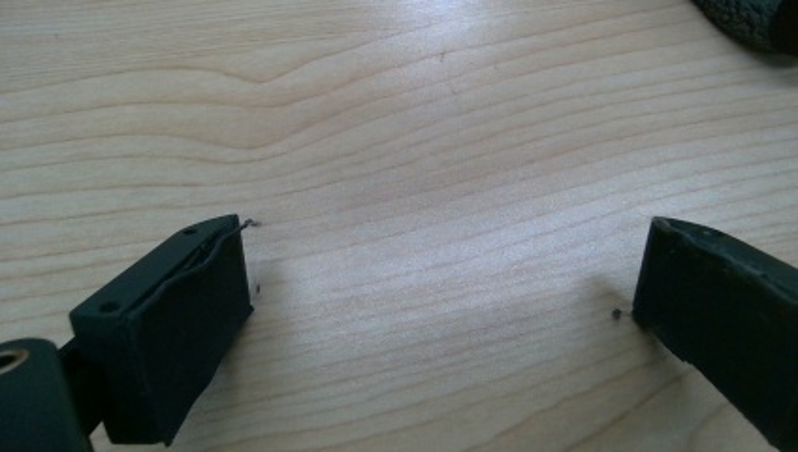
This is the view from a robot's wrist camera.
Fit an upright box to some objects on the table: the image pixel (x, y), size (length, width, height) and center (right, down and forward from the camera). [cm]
black textured object: [159, 332]; [4.6, 1.4, 3.4]; [-4.3, 1.8, 8.1] cm

